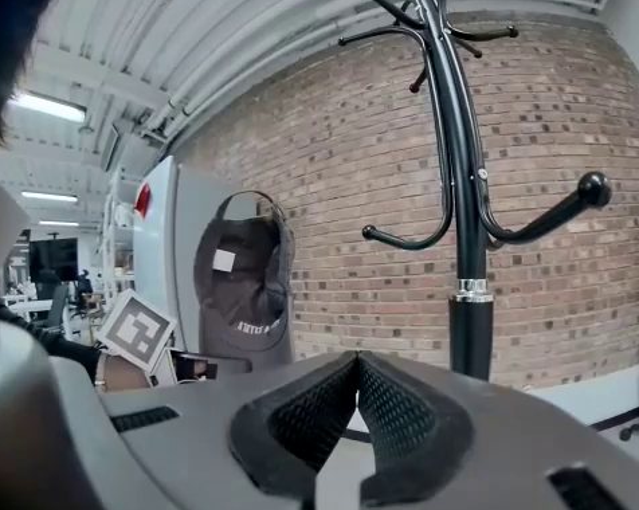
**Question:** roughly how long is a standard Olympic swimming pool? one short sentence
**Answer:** An Olympic swimming pool is 50 metres long.

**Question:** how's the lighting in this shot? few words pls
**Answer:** bright, lit by ceiling lights

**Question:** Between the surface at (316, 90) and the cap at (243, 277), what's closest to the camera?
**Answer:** cap at (243, 277)

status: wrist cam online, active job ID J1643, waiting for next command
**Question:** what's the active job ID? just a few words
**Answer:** J1643

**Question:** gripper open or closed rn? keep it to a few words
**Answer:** closed, tips together

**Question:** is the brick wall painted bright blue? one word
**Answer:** No

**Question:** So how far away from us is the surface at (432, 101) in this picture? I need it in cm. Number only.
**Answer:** 20.1

